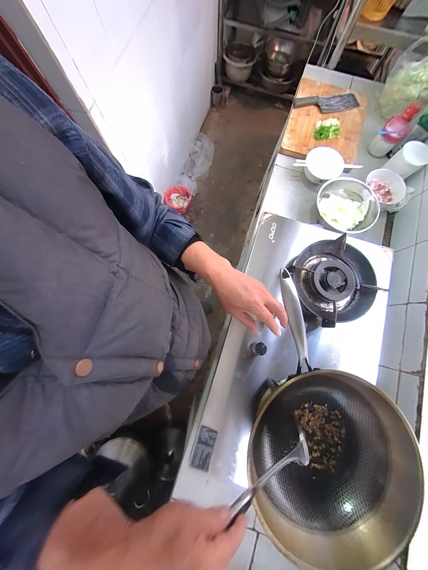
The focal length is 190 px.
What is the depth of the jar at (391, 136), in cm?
71.8
